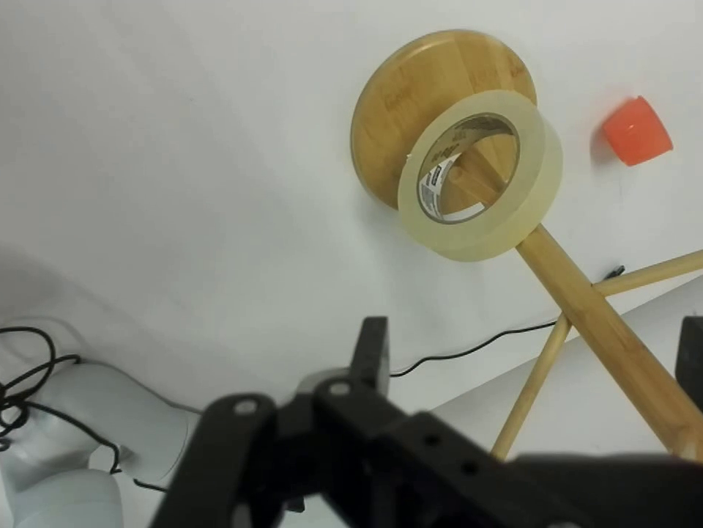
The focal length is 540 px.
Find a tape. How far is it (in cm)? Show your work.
Pixel: (495, 112)
Edges: (417, 241), (541, 117)
Span in the image = √((541 − 417)² + (241 − 117)²) = 175 px
Actual span ≈ 10.9 cm
Depth = focal length × actual span / span in the image = 540 × 10.9 / 175 = 33.6 cm
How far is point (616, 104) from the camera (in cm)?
49.9
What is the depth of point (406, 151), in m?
0.443
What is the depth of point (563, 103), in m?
0.480
